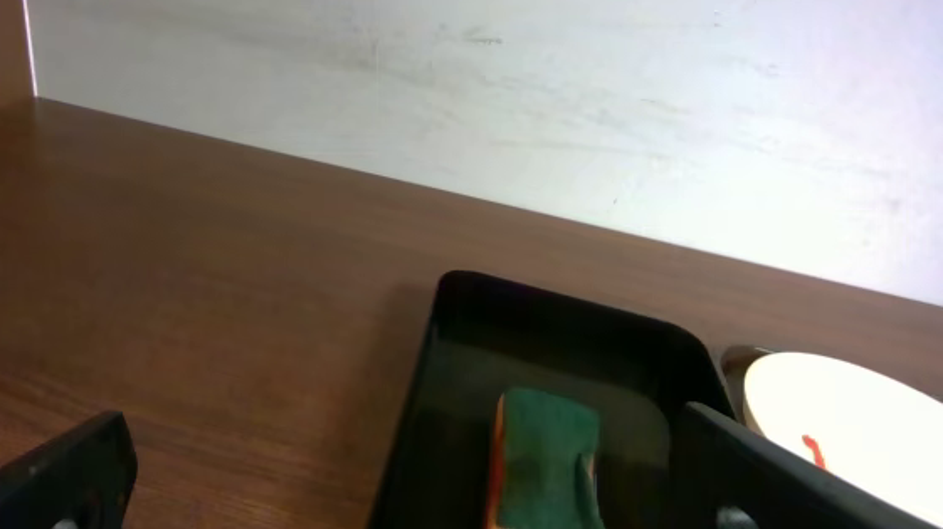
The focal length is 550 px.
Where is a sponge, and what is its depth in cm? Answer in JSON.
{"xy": [542, 492], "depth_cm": 26.3}
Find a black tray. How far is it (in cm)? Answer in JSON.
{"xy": [515, 335], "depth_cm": 41.0}
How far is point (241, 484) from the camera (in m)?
0.268
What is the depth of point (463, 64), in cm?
57.6
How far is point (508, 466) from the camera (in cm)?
27.6
